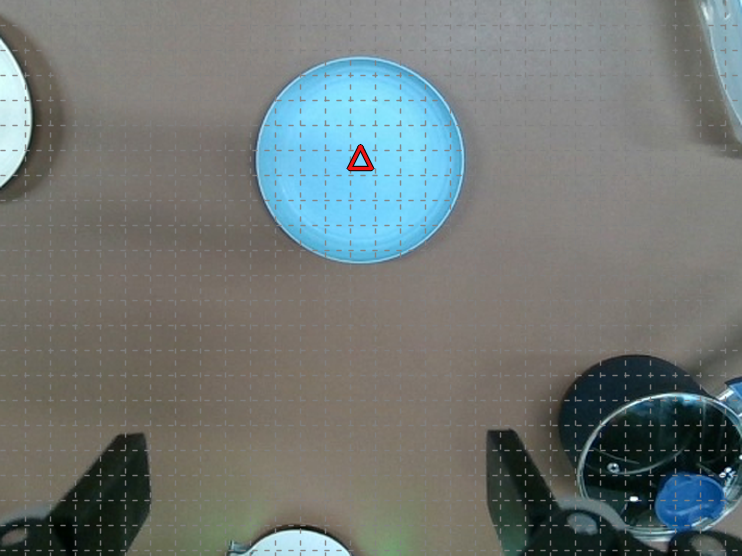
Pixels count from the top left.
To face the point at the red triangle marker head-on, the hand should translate 1.8 centimetres right and 8.3 centimetres up.
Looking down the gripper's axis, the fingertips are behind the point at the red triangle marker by 42.0 centimetres.
